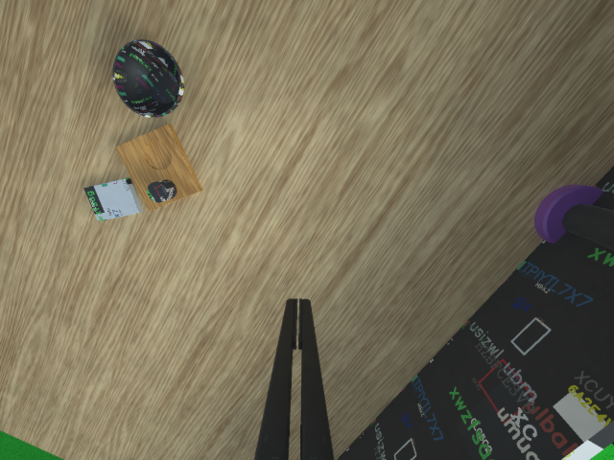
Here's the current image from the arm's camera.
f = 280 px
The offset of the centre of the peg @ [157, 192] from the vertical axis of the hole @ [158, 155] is 5cm.
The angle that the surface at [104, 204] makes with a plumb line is 90 deg.
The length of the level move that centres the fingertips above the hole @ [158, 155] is 24cm.
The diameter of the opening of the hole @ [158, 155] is 4cm.
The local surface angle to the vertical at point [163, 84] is 90 deg.
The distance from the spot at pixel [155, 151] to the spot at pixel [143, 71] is 10cm.
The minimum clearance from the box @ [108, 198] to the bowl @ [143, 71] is 11cm.
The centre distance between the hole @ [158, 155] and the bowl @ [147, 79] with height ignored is 9cm.
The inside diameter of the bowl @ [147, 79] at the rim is 8cm.
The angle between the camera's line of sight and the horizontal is 73 deg.
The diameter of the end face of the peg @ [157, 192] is 3cm.
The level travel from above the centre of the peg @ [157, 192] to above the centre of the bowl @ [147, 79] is 14cm.
